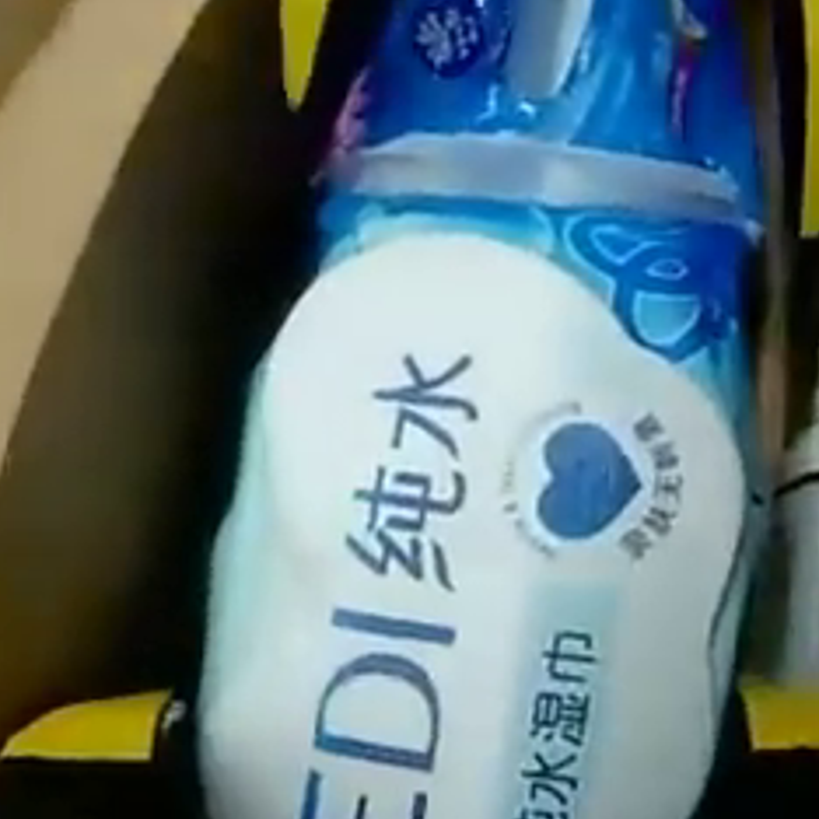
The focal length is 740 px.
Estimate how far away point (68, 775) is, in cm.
7.6
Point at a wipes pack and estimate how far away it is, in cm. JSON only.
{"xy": [488, 540], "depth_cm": 9.7}
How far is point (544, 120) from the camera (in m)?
0.134
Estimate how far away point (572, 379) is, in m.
0.104
